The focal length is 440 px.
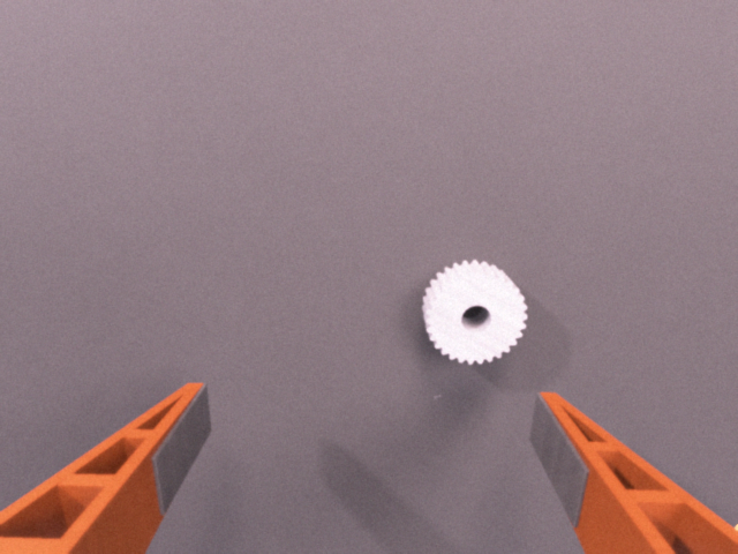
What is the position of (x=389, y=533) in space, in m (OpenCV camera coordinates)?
(0.009, 0.108, 0.187)

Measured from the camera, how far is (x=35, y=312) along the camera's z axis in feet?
0.521

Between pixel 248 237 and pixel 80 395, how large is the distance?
0.308ft

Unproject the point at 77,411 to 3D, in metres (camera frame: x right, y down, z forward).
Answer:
(-0.113, 0.052, 0.172)

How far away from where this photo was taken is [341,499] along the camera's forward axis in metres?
0.182

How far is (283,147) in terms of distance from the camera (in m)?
0.139

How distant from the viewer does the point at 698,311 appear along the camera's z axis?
0.153 meters

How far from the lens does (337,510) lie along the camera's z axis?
184 millimetres

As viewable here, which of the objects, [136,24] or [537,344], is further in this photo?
[537,344]

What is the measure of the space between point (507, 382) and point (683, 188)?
0.281 feet

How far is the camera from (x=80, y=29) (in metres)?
0.130

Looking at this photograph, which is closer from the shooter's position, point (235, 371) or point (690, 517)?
point (690, 517)

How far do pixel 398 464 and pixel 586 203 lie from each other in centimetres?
11.9

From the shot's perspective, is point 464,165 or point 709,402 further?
point 709,402

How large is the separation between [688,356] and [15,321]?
0.243m

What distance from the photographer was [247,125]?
0.450ft

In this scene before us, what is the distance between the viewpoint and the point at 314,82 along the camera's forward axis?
0.133m
